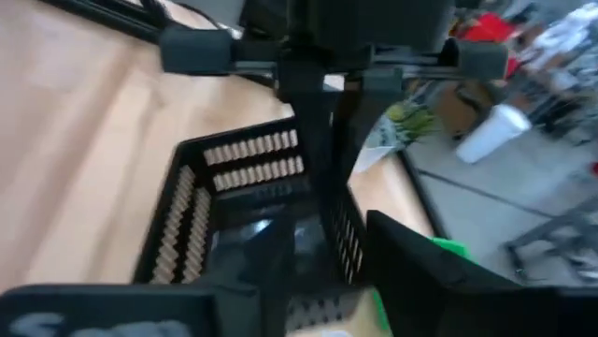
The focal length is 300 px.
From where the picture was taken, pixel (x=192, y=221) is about 0.7 feet away.
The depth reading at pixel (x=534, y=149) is 14.8 feet.
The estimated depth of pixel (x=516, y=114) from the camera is 9.2 feet.
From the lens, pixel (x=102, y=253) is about 0.9 feet away.
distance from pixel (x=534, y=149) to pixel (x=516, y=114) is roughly 7.5 feet
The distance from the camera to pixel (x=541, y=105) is 10.4 feet.
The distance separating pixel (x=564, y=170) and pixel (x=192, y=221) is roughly 19.1 feet.
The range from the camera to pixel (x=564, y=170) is 14.6 feet.
